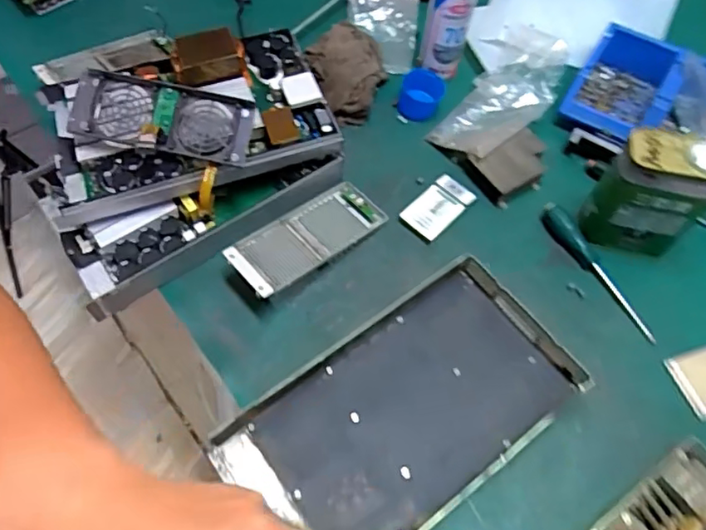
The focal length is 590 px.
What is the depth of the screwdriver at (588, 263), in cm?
79.6
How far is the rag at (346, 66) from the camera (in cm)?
96.0
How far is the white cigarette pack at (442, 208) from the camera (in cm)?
83.6
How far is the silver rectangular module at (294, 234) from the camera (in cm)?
79.1
